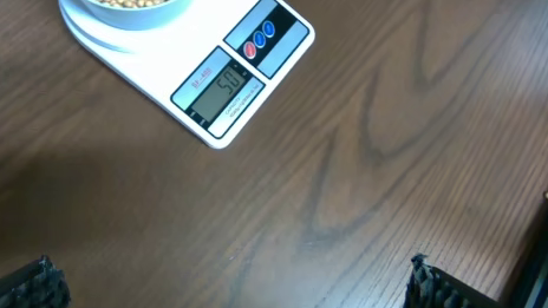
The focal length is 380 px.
Query: Give me the depth of the point at 242,60. Measure in centimetres.
Result: 34.1 cm.
Query: Between the point at 461,84 and the point at 0,159, which is nearer the lens?
Result: The point at 0,159.
Query: Would you say the point at 209,77 lies more than 17 cm from where the camera is? Write 1 for yes and 0 for no.
Result: 1
Query: Give me the range from the camera to the point at 274,207. Measure in centimetres.
Result: 33.0 cm.
